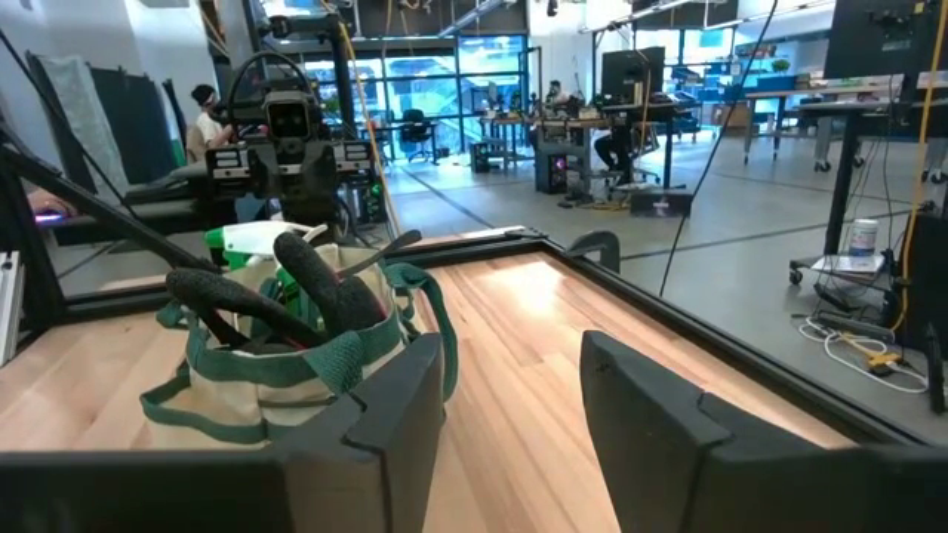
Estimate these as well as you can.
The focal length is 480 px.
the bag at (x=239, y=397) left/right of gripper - Left
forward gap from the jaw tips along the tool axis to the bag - 9 cm
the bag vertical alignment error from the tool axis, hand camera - Down: 8 cm
